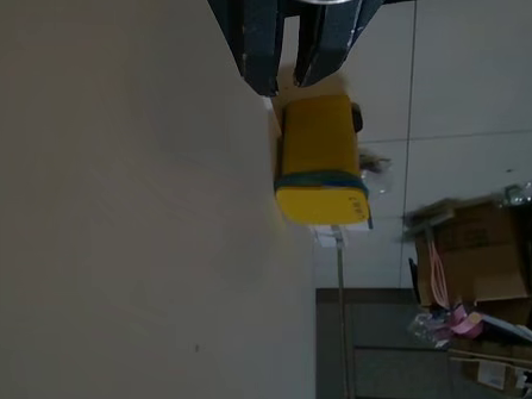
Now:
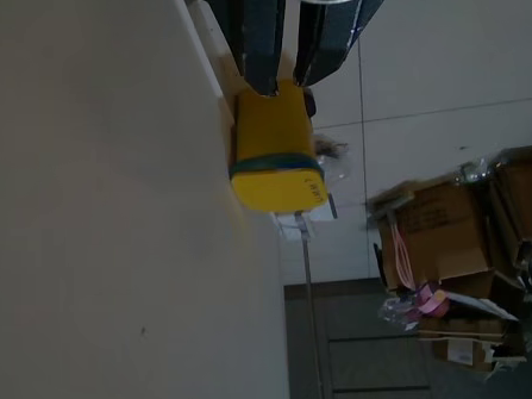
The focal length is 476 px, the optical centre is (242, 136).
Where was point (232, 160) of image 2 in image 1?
[277, 172]
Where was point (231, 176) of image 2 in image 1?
[276, 189]
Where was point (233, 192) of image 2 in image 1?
[277, 204]
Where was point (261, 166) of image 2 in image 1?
[306, 181]
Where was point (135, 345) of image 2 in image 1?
[187, 361]
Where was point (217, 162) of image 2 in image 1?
[263, 176]
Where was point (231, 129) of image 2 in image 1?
[277, 141]
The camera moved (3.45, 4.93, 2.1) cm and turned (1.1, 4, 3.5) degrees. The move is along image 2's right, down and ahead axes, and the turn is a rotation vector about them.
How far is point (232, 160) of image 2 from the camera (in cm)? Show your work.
Same point in image 1: (277, 172)
Lens distortion: small
With the camera's turn undone = (277, 172) rotated by (-1.1, -4, -3.5) degrees = (246, 180)
Disparity in y = 180 − 160 = 20 px
Pixels from centre = 180 − 136 = 44 px
Depth = (focal length × move down − pixels from centre × move ahead) ÷ disparity = (476 × 4.93 − 44 × 2.1) ÷ 20 = (2346.68 − 92.4) ÷ 20 = 2254.28 ÷ 20 = 112.7 cm
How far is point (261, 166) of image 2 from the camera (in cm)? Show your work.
Same point in image 1: (306, 181)
Lens distortion: small
With the camera's turn undone = (306, 181) rotated by (-1.1, -4, -3.5) degrees = (275, 187)
Disparity in y = 187 − 166 = 21 px
Pixels from centre = 187 − 136 = 51 px
Depth = (focal length × move down − pixels from centre × move ahead) ÷ disparity = (476 × 4.93 − 51 × 2.1) ÷ 21 = (2346.68 − 107.1) ÷ 21 = 2239.58 ÷ 21 = 106.6 cm
